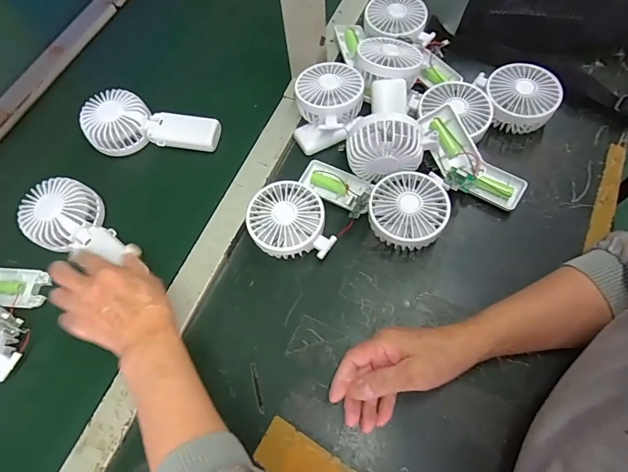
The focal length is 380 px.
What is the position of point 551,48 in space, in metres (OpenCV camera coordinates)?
(0.333, -0.263, 0.536)

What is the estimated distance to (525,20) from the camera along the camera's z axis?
514mm

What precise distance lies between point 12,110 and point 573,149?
2.547ft

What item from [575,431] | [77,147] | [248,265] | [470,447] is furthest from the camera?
[77,147]

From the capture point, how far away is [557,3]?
0.500m

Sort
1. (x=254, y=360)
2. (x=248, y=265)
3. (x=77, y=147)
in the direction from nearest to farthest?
(x=254, y=360), (x=248, y=265), (x=77, y=147)

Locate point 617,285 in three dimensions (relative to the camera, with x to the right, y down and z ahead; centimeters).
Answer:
(27.4, 4.5, 34.5)

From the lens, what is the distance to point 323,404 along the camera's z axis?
388 mm

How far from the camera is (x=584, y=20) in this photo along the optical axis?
50.1cm

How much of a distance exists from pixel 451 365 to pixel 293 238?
0.199 meters

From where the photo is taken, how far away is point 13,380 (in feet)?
1.380

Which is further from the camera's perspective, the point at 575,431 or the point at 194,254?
the point at 194,254

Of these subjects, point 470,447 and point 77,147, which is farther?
point 77,147

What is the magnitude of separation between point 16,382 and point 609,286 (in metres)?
0.614

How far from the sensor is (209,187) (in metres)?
0.521

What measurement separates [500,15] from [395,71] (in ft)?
0.612

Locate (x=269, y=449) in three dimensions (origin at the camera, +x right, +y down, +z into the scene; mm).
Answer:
(-43, 208, 373)

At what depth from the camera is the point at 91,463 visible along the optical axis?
1.221ft

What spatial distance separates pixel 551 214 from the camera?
0.445m

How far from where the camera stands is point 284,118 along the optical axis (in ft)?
1.721

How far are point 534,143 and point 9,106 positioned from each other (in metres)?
0.741

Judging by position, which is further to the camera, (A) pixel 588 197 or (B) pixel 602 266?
(A) pixel 588 197

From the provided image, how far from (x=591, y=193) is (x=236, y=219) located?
1.397ft
